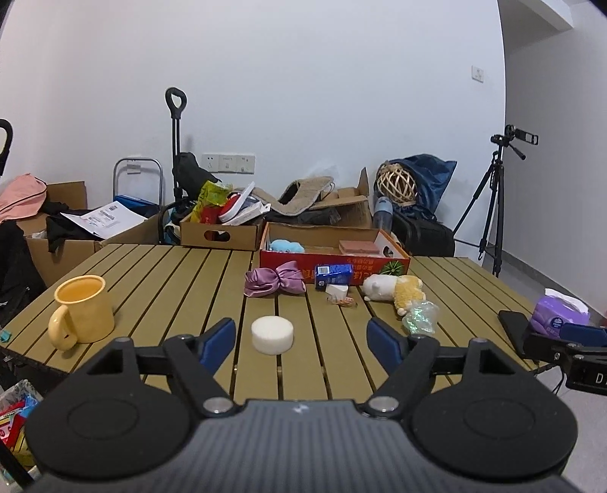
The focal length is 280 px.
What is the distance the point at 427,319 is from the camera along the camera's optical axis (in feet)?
1.364

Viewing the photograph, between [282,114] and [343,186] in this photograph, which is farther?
[343,186]

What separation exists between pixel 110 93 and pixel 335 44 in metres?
1.179

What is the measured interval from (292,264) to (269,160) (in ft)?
2.789

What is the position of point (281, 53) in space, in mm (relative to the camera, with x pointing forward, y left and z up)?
(1088, 95, 939)

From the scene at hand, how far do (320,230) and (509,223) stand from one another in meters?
2.353

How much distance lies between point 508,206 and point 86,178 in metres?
3.294

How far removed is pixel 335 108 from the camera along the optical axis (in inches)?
47.16

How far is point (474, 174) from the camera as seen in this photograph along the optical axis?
1333 mm

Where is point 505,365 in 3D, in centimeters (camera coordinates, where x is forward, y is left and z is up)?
(7.1, -6.8, -3.7)

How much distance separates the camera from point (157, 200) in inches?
50.36

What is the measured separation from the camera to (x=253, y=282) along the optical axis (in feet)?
1.711

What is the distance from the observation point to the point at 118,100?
3.523 feet

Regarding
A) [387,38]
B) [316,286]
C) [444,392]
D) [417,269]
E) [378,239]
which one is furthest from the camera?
[387,38]

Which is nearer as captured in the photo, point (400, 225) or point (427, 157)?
point (400, 225)

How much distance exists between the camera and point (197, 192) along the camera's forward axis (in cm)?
105.5

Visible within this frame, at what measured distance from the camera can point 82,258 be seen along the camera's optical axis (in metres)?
0.712

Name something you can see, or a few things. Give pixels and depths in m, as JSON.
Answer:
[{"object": "white round foam puck", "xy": [272, 334], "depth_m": 0.379}, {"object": "tiny wrapped sweet", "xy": [342, 302], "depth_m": 0.532}, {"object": "purple satin bow", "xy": [274, 281], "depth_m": 0.526}, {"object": "pink block", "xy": [359, 247], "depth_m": 0.757}, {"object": "open red cardboard box", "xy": [334, 262], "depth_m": 0.584}, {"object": "yellow mug", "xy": [80, 317], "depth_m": 0.315}]
